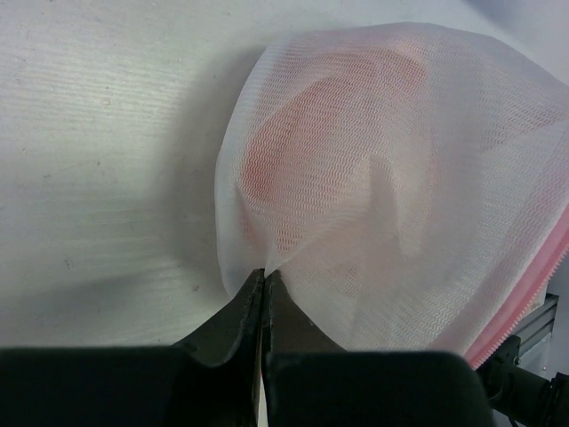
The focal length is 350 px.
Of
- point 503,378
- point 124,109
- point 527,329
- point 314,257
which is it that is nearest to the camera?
point 124,109

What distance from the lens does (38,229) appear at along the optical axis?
13.6 cm

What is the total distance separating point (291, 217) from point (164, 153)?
67 mm

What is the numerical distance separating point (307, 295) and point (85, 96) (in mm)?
131

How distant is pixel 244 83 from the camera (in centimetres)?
18.1

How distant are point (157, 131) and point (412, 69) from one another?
0.134 m

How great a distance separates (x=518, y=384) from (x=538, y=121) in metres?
0.383

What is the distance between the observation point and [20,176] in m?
0.130

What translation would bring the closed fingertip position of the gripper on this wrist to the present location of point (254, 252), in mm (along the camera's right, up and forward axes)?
(-9, 7, 21)

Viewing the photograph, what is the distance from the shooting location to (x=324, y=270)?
0.176m

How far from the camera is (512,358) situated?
1.662 ft

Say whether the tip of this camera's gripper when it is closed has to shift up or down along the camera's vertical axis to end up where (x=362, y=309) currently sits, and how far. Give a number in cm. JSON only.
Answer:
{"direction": "down", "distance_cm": 2.3}

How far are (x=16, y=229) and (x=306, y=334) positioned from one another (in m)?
0.122

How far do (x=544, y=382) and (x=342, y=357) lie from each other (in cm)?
51.9

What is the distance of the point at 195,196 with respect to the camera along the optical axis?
174 mm

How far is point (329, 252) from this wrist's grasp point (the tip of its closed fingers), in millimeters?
41

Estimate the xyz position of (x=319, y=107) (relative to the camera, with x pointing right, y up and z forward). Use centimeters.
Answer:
(1.5, 5.6, 17.7)

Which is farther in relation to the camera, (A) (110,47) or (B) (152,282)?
(B) (152,282)

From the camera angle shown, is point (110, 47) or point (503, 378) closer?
point (110, 47)

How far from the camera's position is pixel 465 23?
30.6 centimetres

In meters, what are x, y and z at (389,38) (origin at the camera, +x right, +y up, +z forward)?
(0.054, 0.096, 0.185)

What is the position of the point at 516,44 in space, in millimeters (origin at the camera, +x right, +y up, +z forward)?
(247, 188, 375)

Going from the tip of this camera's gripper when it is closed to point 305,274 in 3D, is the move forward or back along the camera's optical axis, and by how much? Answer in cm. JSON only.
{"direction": "forward", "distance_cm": 2.4}

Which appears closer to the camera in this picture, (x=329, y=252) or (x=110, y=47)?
(x=110, y=47)

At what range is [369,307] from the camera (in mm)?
178

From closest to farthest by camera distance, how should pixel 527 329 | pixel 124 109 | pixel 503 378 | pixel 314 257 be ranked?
1. pixel 124 109
2. pixel 314 257
3. pixel 503 378
4. pixel 527 329

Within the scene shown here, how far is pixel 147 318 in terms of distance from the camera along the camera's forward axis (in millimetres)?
169
